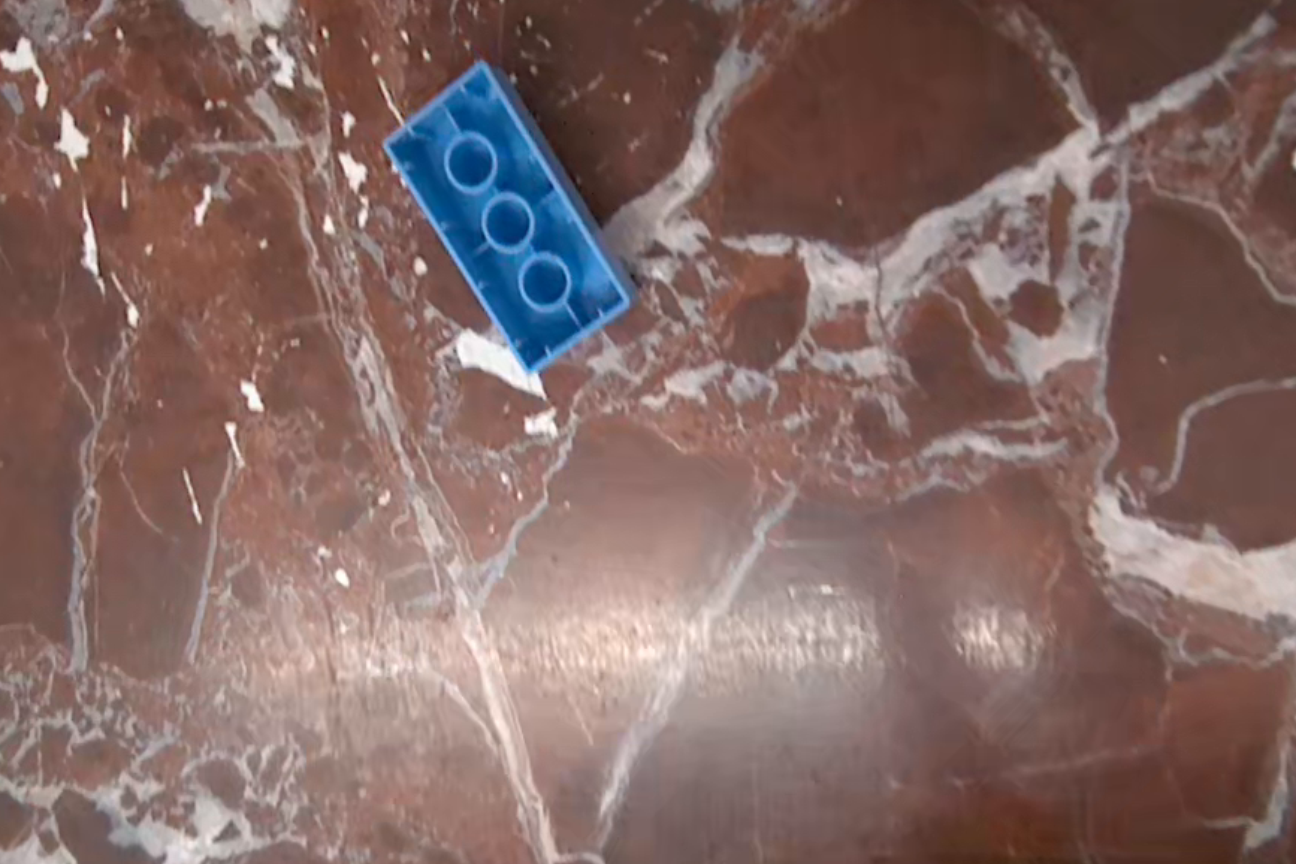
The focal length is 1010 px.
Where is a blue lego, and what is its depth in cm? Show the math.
Location: (498, 199)
Edge pixels: (452, 252), (567, 180)
Size in the image = sqrt((567 - 452)^2 + (252 - 180)^2) = 136 px
Actual size: about 3.3 cm
Depth = focal length * actual size / size in the image = 1010 * 3.3 / 136 = 24.5 cm
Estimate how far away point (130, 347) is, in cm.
29.2
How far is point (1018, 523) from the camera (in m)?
0.264
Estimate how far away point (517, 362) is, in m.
0.275
